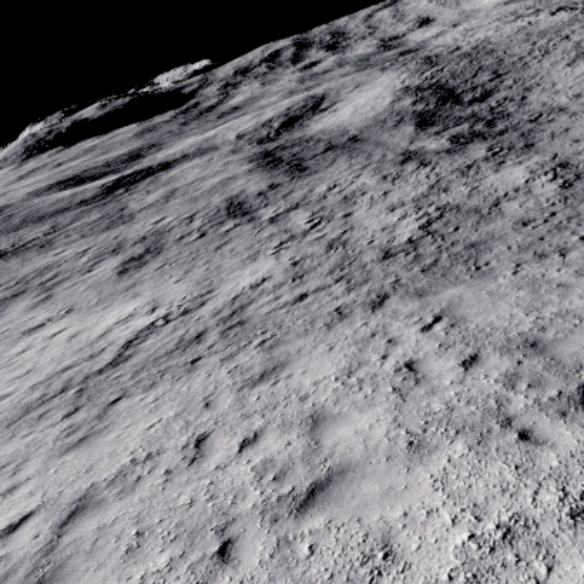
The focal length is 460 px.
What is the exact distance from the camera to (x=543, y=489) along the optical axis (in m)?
4.93

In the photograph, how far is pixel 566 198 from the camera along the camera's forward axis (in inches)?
683

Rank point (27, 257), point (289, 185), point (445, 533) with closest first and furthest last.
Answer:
point (445, 533) < point (289, 185) < point (27, 257)

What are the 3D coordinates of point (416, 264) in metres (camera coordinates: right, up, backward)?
(3.85, 0.79, -14.63)

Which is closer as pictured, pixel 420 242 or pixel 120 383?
pixel 120 383

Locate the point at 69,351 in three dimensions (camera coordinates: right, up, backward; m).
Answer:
(-7.95, -2.13, -15.73)

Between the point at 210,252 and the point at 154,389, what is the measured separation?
13.4 m

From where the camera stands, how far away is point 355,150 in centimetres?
3786

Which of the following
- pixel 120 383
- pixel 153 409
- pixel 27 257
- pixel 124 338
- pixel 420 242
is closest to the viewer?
pixel 153 409

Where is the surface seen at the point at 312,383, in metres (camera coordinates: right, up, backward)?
(0.40, -1.84, -8.87)

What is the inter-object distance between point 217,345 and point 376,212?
12311 millimetres

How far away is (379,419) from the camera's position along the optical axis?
710 cm

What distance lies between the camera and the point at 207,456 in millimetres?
7325

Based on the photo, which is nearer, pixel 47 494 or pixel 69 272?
pixel 47 494

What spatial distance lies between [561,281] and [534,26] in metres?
65.4

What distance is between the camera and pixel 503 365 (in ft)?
25.6

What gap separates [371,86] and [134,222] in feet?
135

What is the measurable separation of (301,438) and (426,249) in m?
10.3

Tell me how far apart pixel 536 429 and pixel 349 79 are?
264 ft

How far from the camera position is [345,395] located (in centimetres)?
811

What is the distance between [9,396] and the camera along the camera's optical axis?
13197 millimetres

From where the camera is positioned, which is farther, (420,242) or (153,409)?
(420,242)

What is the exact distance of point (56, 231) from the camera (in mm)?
41223
